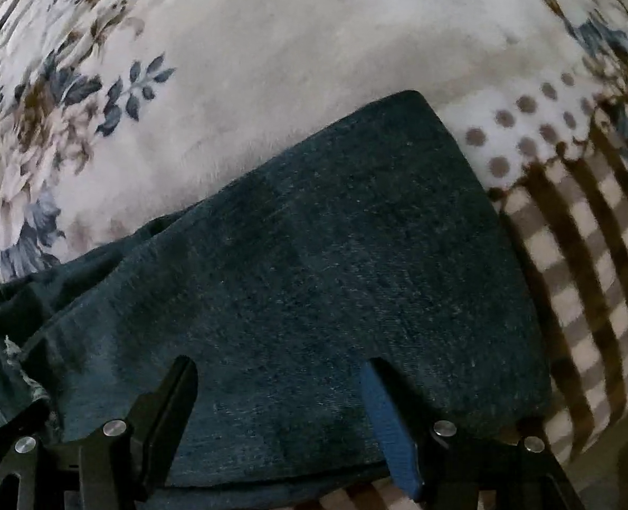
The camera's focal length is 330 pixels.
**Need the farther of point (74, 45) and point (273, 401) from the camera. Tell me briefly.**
Point (74, 45) is the more distant one.

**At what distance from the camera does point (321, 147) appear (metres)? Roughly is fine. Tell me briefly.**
It's 0.13 metres away.

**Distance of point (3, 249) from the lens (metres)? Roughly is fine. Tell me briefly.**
It's about 0.22 metres away.

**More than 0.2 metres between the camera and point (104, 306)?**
no

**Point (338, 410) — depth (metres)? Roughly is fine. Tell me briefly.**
0.13 metres, roughly.

